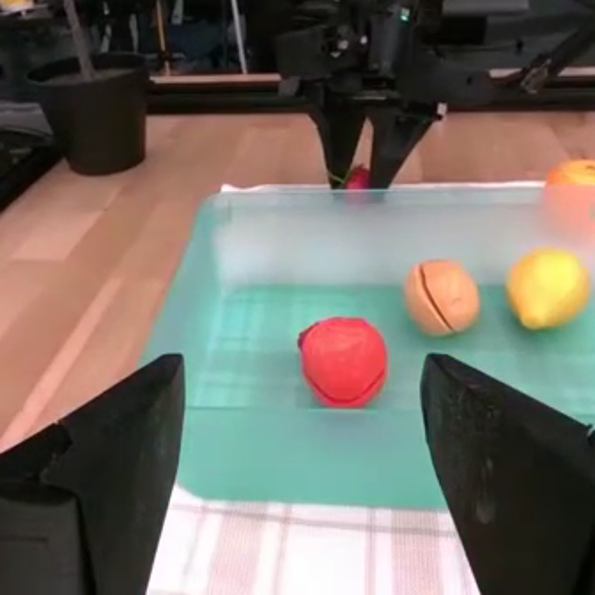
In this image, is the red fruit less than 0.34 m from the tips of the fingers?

Yes.

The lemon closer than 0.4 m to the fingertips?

Yes.

